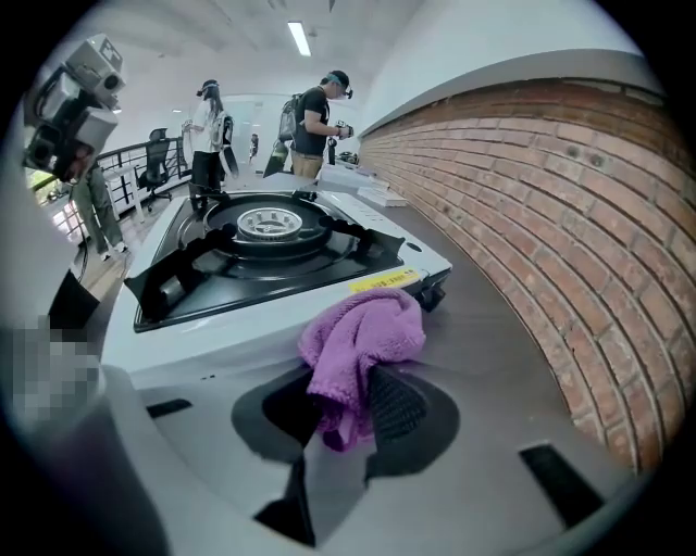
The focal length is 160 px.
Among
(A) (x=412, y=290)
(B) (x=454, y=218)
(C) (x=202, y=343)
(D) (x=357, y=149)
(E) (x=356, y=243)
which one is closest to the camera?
(C) (x=202, y=343)

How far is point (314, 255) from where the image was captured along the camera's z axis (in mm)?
136

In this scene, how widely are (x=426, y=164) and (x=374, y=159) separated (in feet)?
4.842

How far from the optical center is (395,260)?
16.3 cm

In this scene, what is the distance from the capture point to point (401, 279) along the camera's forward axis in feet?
0.462

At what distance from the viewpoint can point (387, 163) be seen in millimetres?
1448

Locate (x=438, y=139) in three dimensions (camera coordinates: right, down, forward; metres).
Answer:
(0.518, -0.757, 0.693)

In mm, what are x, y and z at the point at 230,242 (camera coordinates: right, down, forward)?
(-87, -24, 107)

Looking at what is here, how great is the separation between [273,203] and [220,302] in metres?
0.162

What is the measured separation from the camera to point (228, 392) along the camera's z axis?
105mm

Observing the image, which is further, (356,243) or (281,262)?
(356,243)

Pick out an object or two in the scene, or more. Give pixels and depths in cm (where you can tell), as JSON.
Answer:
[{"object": "yellow sticker", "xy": [380, 282], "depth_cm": 13.0}, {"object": "bunched purple cloth", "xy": [363, 342]}]

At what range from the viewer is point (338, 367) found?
0.257 feet

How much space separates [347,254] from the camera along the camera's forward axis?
14.9 centimetres

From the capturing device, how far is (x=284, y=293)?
0.097 metres

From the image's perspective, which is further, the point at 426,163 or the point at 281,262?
the point at 426,163

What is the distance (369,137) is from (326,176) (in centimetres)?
227.3

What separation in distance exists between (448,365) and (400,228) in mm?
205
